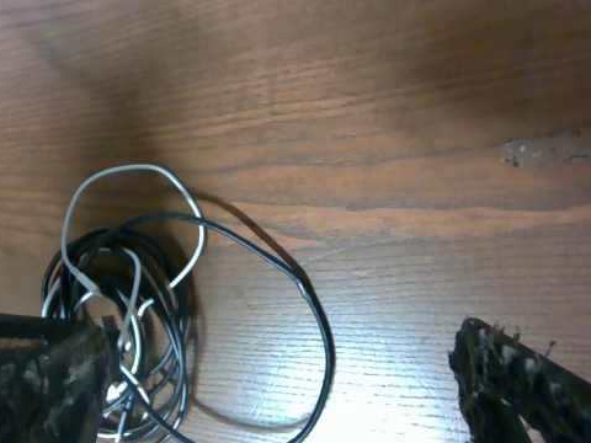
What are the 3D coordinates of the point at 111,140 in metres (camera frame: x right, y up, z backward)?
(-0.141, 0.062, -0.297)

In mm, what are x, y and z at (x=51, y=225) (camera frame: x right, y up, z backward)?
(-202, -3, -317)

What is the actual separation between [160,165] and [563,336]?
10.29 inches

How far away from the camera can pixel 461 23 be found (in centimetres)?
22.0

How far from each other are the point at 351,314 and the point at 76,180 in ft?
0.772

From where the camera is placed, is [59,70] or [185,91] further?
[59,70]

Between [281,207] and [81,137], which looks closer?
[281,207]

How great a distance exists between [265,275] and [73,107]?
8.24 inches

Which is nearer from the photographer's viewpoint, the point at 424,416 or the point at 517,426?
the point at 517,426

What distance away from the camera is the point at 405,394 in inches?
9.03

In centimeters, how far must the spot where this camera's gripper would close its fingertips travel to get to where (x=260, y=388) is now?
18.0

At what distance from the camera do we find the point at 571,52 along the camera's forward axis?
0.668 ft

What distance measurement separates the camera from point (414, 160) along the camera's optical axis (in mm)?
228

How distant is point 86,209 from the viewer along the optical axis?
0.304 m

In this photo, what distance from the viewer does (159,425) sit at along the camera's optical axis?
10.30 inches

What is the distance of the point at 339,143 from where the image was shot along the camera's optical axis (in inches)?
9.48

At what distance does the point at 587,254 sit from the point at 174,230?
241mm

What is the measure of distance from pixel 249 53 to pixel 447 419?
24.9 cm

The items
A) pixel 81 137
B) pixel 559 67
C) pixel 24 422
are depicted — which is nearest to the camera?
pixel 24 422

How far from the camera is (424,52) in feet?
0.740

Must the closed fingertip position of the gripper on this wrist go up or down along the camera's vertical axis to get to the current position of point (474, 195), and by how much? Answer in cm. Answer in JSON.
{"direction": "up", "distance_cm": 4.9}

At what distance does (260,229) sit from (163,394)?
0.143 meters

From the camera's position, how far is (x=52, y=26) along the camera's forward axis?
0.316 m

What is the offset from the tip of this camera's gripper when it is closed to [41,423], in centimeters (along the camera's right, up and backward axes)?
(-3.7, 0.0, 3.0)

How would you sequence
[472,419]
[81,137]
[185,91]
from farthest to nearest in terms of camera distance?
[81,137]
[185,91]
[472,419]

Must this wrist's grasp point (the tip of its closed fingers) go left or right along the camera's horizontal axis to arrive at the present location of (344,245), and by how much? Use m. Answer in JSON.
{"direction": "right", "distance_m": 0.034}

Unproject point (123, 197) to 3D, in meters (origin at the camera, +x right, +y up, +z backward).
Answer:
(-0.129, 0.018, -0.293)
